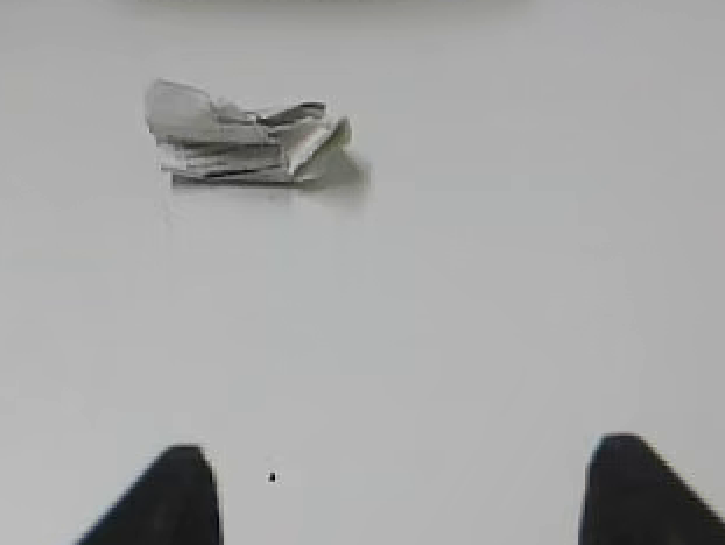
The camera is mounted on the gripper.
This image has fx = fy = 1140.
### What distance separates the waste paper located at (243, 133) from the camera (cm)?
43.5

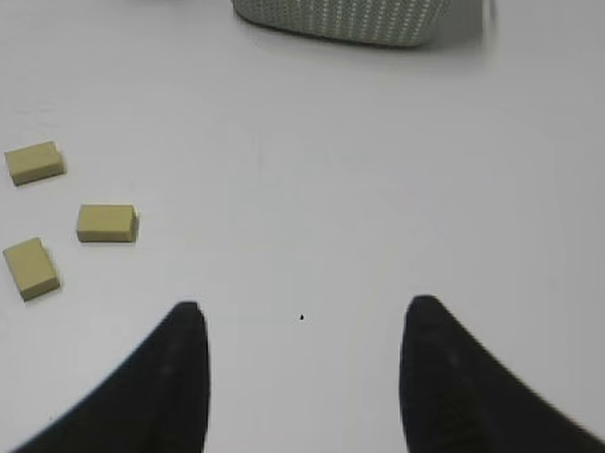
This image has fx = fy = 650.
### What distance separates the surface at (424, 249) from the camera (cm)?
40.1

